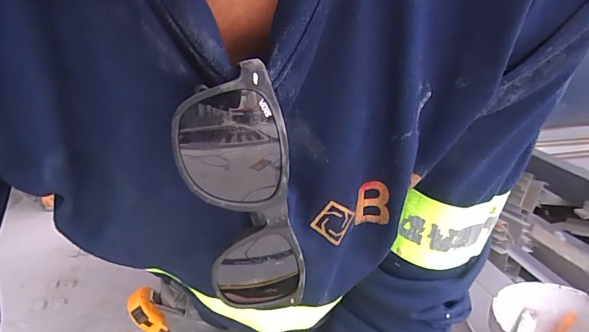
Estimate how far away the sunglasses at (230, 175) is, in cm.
19.1
